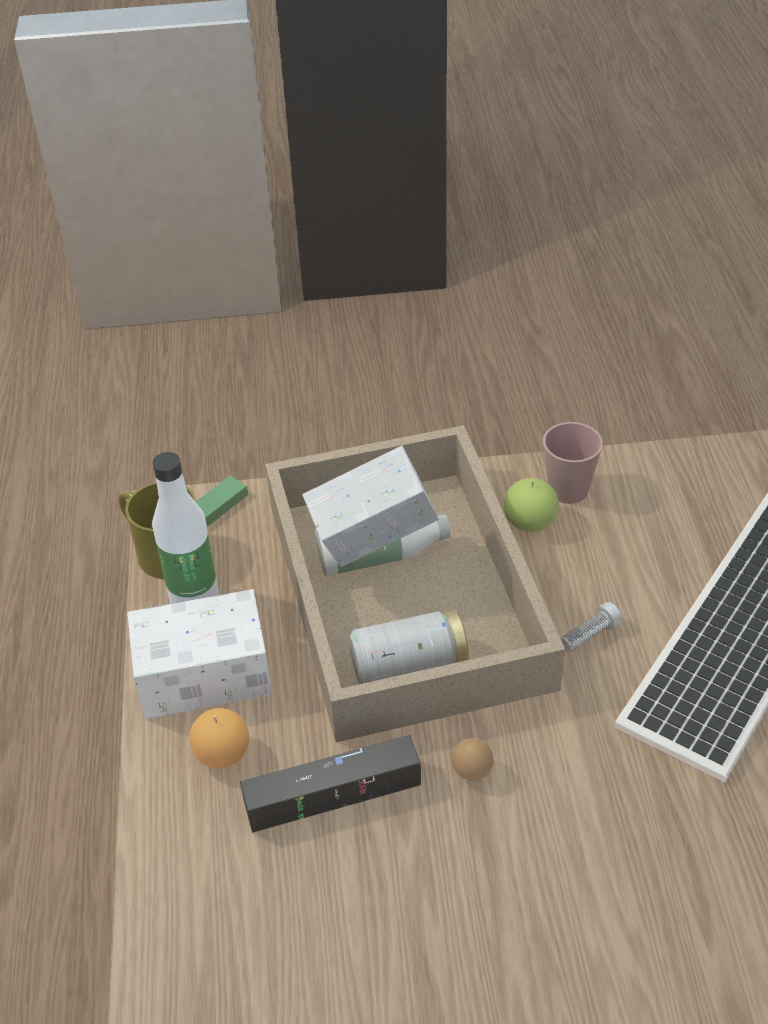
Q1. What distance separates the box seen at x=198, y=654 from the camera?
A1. 4.6 ft

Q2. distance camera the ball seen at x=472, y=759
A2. 4.4 ft

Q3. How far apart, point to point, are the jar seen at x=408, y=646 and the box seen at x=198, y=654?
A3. 0.8 ft

